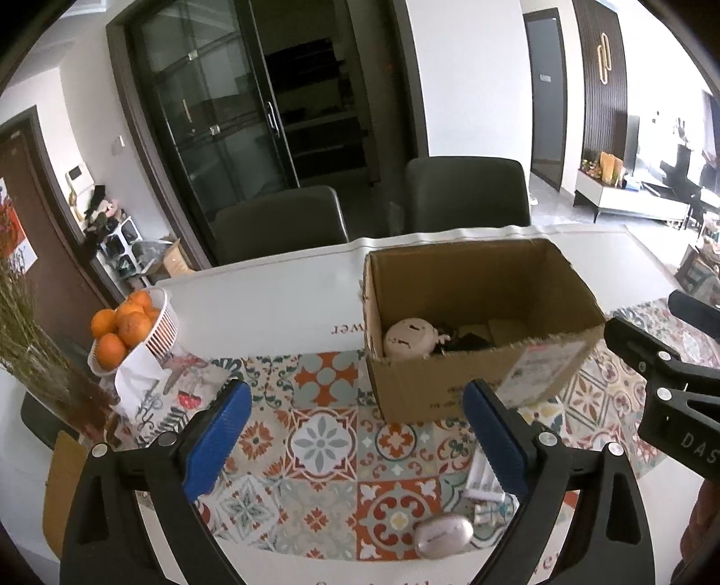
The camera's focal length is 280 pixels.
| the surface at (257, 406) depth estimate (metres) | 0.367 |
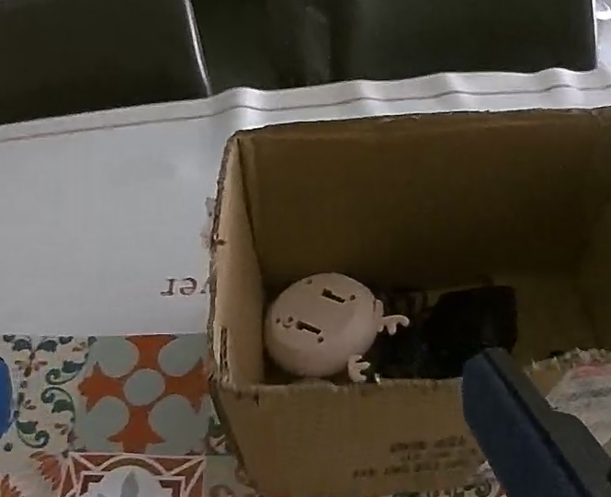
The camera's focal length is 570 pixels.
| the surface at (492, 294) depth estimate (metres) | 0.348 |
